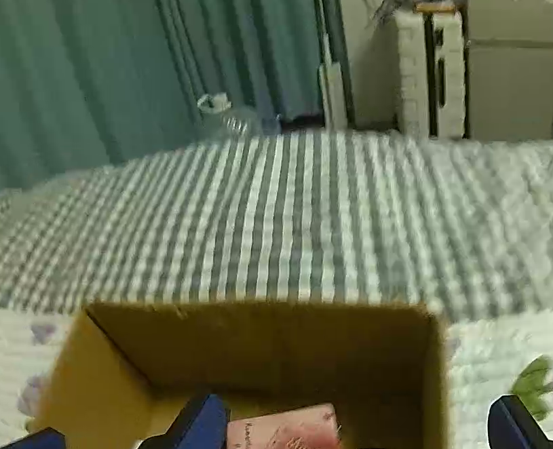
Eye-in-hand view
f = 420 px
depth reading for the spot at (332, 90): 2132 mm.
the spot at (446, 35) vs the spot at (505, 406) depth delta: 1349 mm.
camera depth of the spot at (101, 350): 256 mm.
